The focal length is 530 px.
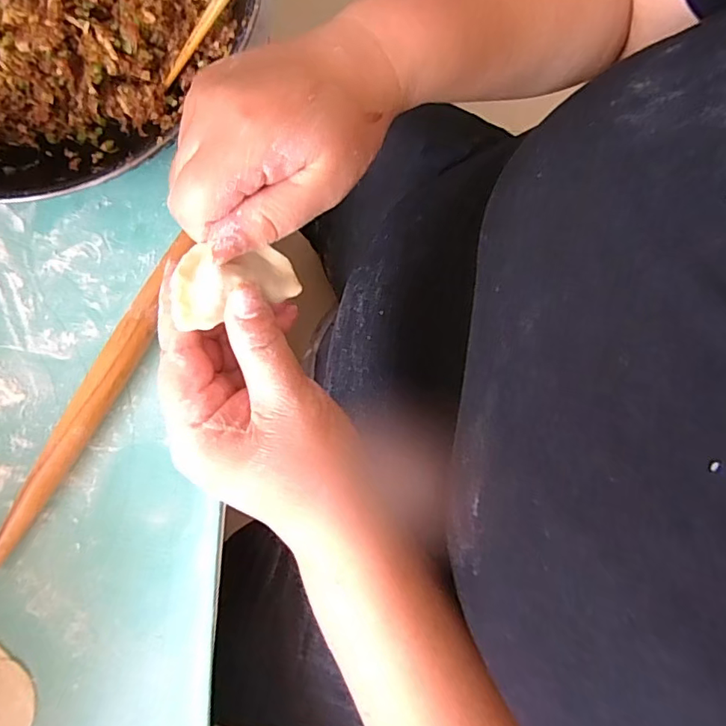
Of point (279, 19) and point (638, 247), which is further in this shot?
point (279, 19)

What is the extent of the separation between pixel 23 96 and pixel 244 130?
31.4 cm

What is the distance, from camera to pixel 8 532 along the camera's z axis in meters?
0.35

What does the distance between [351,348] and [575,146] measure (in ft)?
0.62

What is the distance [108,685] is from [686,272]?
1.327ft

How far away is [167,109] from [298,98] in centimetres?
26.9

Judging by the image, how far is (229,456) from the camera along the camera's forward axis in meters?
0.20

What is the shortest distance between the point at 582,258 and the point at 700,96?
6.4cm

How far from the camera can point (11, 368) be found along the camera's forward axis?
14.66 inches

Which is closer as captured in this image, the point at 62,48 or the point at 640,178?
the point at 640,178

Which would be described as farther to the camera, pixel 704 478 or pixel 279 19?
pixel 279 19

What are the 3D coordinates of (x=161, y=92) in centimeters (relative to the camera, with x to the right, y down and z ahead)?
(-16.5, -22.1, 38.7)

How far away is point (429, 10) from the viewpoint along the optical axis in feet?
0.68

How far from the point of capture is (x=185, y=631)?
0.37 m

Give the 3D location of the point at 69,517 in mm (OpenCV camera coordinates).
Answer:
(-206, 104, 370)

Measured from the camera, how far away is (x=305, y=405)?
0.668ft

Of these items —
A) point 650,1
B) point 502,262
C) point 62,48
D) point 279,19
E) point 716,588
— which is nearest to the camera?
point 716,588

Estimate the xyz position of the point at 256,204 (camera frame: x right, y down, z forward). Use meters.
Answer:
(-0.040, -0.060, 0.187)

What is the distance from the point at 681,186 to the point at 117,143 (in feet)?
1.29

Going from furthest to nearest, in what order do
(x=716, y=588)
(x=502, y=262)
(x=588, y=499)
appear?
(x=502, y=262) → (x=588, y=499) → (x=716, y=588)

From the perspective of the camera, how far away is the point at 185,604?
1.219 ft

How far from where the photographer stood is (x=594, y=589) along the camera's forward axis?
0.560 ft

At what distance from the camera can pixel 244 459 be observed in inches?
7.75
